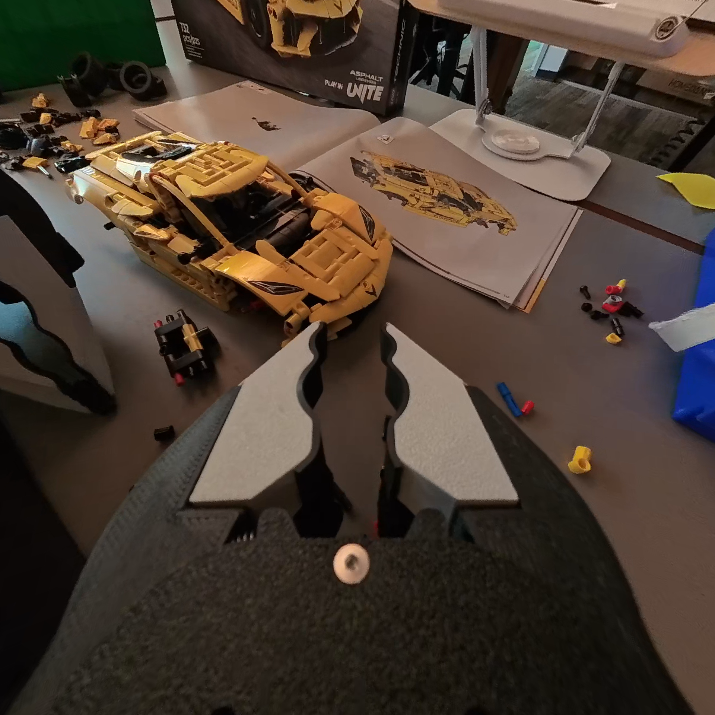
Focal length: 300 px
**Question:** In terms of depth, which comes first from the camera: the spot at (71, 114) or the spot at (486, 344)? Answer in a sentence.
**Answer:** Between the spot at (71, 114) and the spot at (486, 344), the one that comes first in depth is the spot at (486, 344).

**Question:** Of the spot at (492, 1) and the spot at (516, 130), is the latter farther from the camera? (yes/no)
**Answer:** Yes.

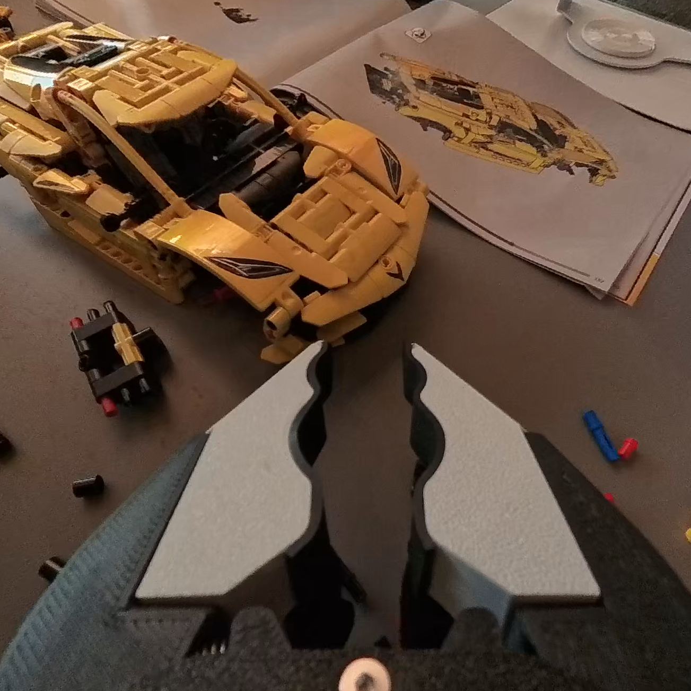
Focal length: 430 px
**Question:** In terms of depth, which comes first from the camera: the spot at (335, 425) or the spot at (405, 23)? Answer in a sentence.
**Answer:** Between the spot at (335, 425) and the spot at (405, 23), the one that comes first in depth is the spot at (335, 425).

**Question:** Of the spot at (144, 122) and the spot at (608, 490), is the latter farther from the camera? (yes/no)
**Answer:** No.

